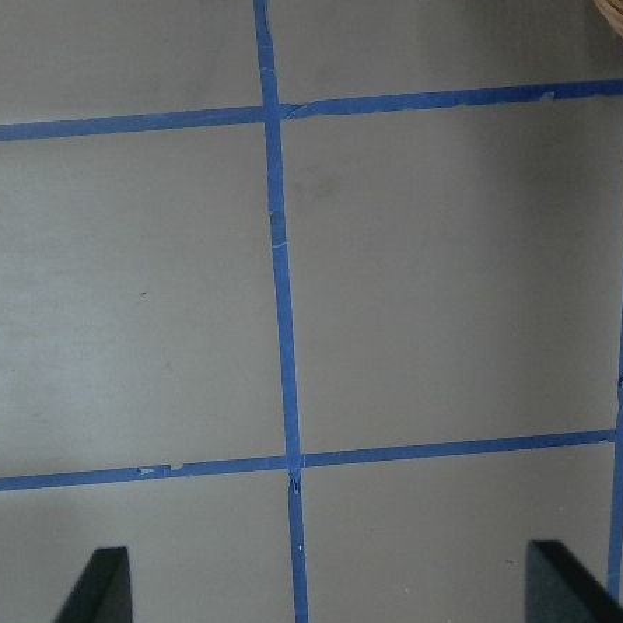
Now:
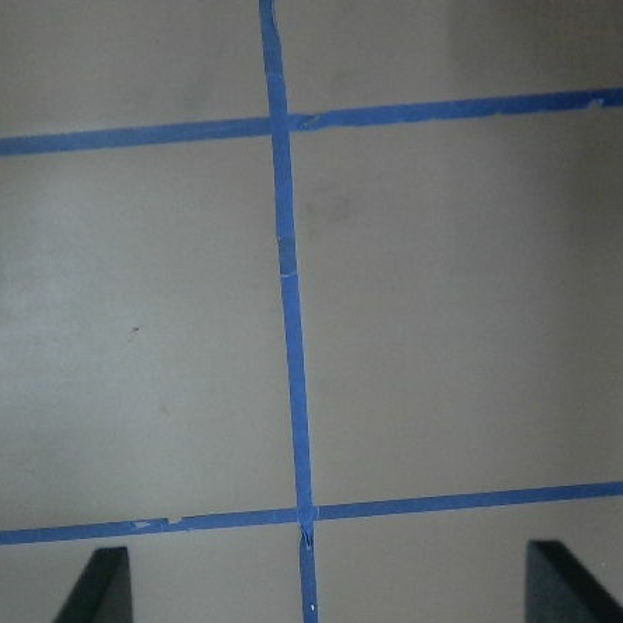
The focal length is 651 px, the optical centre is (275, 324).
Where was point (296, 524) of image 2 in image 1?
[285, 470]
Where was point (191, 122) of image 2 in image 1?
[193, 110]
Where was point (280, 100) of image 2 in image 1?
[272, 91]
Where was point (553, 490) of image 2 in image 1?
[515, 441]
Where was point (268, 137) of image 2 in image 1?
[261, 124]
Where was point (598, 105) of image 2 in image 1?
[550, 98]
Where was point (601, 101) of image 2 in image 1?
[552, 94]
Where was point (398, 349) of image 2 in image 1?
[376, 313]
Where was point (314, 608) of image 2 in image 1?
[301, 548]
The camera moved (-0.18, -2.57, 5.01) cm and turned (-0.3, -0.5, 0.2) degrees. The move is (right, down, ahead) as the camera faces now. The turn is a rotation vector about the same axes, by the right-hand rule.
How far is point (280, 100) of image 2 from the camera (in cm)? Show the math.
Match in image 1: (272, 91)
Lens distortion: small
Corrected for the turn = (272, 91) rotated by (0.3, 0.5, -0.2) degrees = (277, 87)
Disparity in y = 87 - 100 = -13 px
Pixels from centre = 87 - 324 = -237 px
Depth = (focal length * move down - pixels from centre * move ahead) / disparity = (651 * (-2.57) - (-237) * 5.01) / (-13) = (-1673.07 - (-1187.37)) / (-13) = -485.7 / (-13) = 37.4 cm
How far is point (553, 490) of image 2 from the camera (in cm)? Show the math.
Match in image 1: (515, 441)
Lens distortion: small
Corrected for the turn = (515, 441) rotated by (0.3, 0.5, -0.2) degrees = (522, 437)
Disparity in y = 437 - 490 = -53 px
Pixels from centre = 437 - 324 = 113 px
Depth = (focal length * move down - pixels from centre * move ahead) / disparity = (651 * (-2.57) - 113 * 5.01) / (-53) = (-1673.07 - 566.13) / (-53) = -2239.2 / (-53) = 42.2 cm
